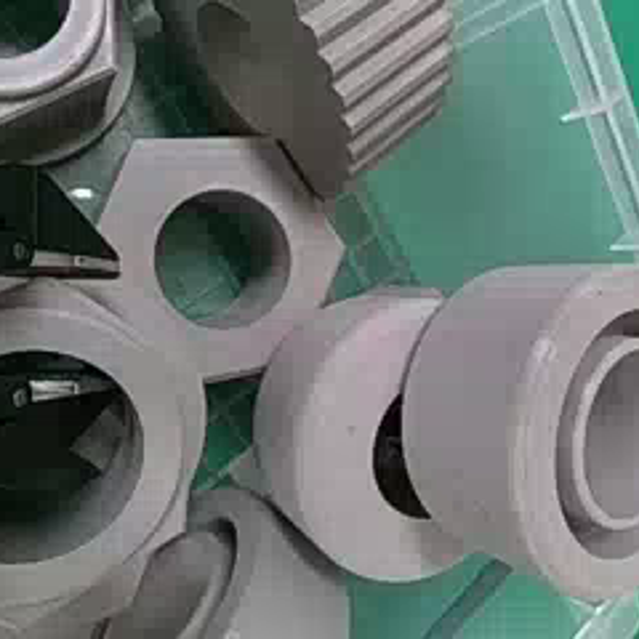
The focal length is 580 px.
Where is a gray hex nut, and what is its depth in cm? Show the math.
Pixel: (227, 177)
Edges: (159, 319), (281, 151)
Span in pixels = sqrt((281 - 159)**2 + (319 - 151)**2) = 208 px
Actual span ~ 7.6 cm
Distance from the camera = focal length * actual span / span in pixels = 580 * 7.6 / 208 = 21.2 cm
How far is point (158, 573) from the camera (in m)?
0.21
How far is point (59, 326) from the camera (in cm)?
14.6
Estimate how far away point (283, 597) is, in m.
0.18
